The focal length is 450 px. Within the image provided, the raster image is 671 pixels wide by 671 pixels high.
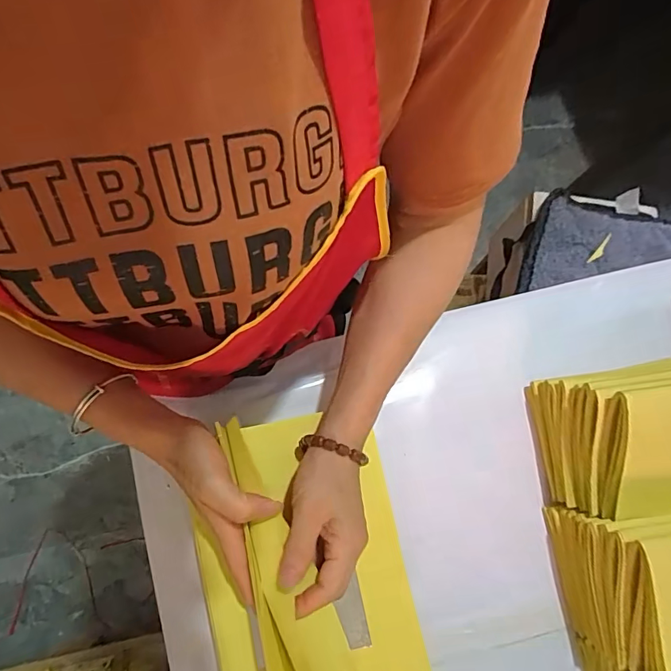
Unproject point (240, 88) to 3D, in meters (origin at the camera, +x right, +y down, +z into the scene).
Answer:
(-0.034, -0.083, 0.164)

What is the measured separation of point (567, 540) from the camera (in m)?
0.429

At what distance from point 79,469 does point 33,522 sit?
7.65 inches

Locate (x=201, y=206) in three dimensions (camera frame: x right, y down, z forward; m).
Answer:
(-0.055, -0.050, 0.183)

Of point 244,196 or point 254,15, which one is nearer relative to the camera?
point 254,15

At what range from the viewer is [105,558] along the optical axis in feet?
3.770

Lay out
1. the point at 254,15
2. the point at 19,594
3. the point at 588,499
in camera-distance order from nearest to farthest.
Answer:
1. the point at 254,15
2. the point at 588,499
3. the point at 19,594

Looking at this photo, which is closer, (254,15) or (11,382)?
(254,15)

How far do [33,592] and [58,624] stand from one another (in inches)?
4.39

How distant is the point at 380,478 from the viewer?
1.214 feet

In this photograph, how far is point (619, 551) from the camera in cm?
37.3

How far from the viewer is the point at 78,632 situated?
1.056 m

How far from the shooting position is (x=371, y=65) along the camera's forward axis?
0.195 m

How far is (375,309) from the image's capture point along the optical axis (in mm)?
347

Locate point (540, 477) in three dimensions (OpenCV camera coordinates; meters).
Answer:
(0.201, 0.145, 0.465)

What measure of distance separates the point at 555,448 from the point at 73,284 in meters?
0.433

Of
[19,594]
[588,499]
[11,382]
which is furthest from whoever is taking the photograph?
[19,594]

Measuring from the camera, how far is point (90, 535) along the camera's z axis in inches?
44.43

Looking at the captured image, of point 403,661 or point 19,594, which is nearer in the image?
point 403,661

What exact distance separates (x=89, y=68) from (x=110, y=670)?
1.254 m

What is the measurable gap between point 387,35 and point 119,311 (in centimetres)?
15.8

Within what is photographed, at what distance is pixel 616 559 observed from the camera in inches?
14.75

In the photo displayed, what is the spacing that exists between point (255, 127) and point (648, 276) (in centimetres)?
52.8
